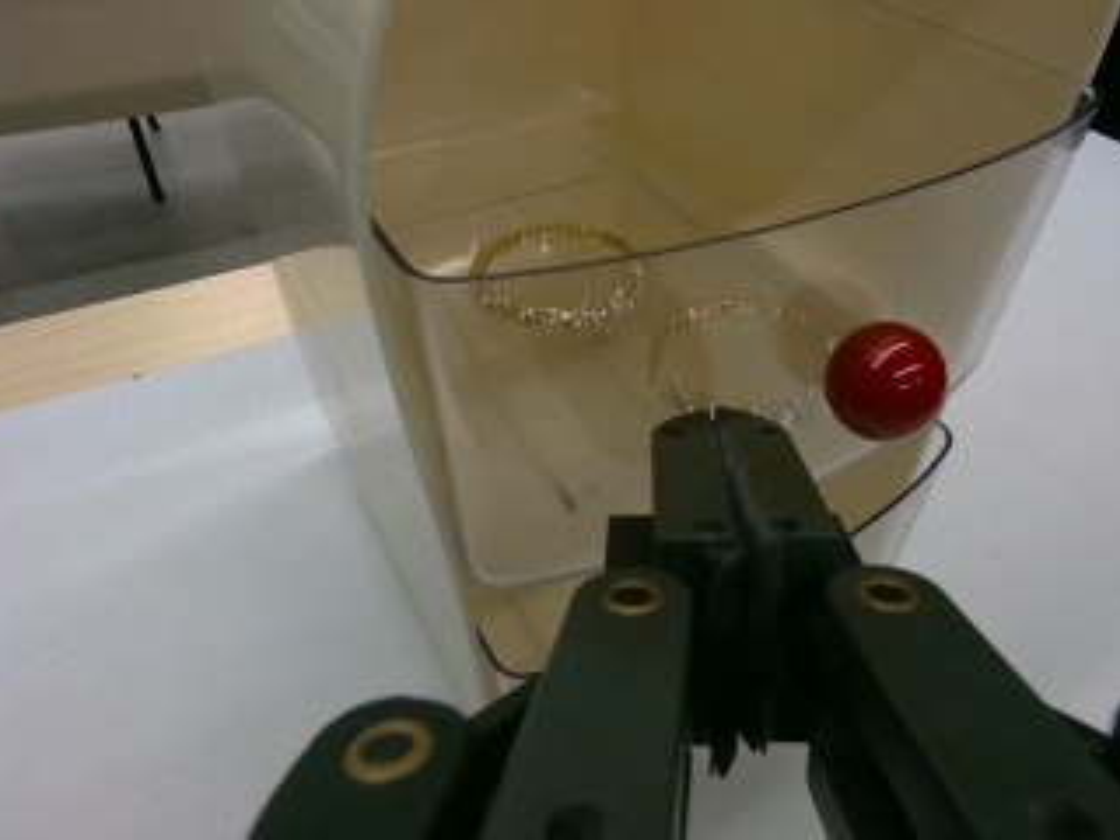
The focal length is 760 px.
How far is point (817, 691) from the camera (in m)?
0.078
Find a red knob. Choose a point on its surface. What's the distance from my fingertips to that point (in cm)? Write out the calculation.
Where the fingertips would meet: pixel (715, 471), depth ≈ 11.4 cm
Red knob: pixel (887, 379), depth ≈ 10.6 cm
Forward = object depth − fingertip depth = 10.6 − 11.4 = -0.8 cm
Right of the fingertips ≈ 2.3 cm
Down from the fingertips ≈ -1.3 cm
Total distance = √(forward² + right² + down²) = √((-0.8)² + 2.3² + (-1.3)²) = 2.8 cm
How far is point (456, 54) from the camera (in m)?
0.225
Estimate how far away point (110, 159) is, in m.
1.802
